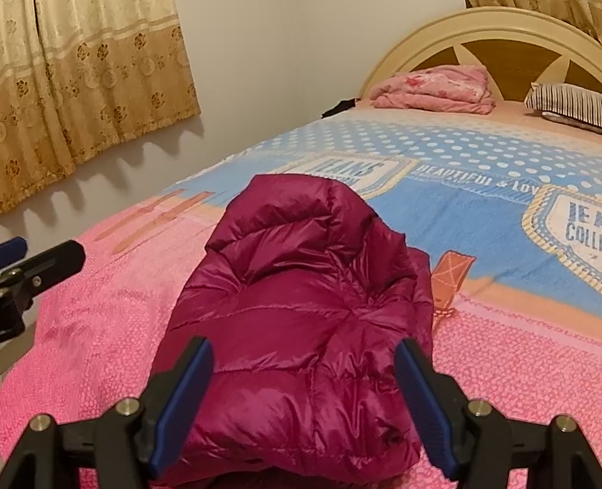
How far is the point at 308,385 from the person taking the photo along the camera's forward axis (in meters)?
0.162

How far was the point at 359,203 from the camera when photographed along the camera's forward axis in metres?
0.304

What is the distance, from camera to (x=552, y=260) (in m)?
0.352

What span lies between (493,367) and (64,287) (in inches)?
25.68

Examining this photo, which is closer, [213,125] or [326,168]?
[326,168]

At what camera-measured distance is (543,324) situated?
27.1 centimetres

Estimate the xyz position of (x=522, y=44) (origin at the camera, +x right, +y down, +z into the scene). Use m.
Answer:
(1.123, -1.040, 1.122)

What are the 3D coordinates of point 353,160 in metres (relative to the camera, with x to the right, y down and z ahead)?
(0.128, -0.207, 0.779)

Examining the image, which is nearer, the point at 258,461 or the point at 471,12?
the point at 258,461

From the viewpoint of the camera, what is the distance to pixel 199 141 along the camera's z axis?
173.3 centimetres

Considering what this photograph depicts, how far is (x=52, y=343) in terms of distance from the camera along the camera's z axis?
1.165 ft

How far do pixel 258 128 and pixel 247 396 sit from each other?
6.827 feet

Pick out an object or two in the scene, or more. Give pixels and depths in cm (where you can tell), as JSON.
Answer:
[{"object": "jacket", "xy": [303, 315], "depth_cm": 22.1}, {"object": "striped pillow", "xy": [589, 109]}, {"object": "bed", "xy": [573, 400]}, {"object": "pink folded blanket", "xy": [436, 89], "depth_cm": 122.8}]

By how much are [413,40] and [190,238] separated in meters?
1.741

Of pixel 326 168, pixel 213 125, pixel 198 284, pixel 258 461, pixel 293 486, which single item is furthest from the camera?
pixel 213 125

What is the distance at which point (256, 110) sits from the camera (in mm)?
1982

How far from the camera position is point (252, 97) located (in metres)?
1.924

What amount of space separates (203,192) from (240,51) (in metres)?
1.476
